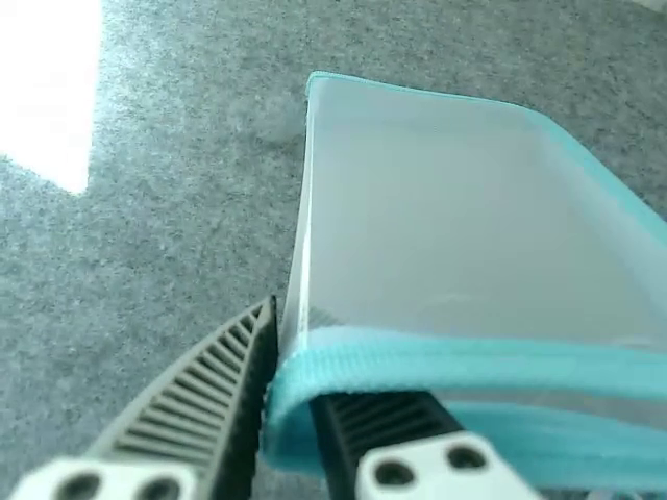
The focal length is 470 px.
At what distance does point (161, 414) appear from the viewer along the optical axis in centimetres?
8.7

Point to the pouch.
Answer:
[459,240]

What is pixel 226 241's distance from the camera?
228 mm

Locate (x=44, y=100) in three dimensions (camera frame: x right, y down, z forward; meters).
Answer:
(-0.151, -0.080, 0.247)

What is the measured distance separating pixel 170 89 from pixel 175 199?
7.1cm

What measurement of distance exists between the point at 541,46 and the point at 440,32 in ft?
0.232

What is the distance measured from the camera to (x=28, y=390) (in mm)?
189

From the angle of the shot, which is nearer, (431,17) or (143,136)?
(143,136)

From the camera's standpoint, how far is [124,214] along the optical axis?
0.743ft

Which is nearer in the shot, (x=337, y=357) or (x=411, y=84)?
(x=337, y=357)

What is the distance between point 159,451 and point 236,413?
15 mm

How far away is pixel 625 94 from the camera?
1.019ft

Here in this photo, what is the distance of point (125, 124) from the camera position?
0.813 ft

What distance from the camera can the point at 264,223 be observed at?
234 millimetres

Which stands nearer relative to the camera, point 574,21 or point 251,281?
point 251,281

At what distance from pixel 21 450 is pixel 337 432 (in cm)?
15.8

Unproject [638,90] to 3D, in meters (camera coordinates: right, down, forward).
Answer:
(0.205, -0.108, 0.314)

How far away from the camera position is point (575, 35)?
12.95 inches
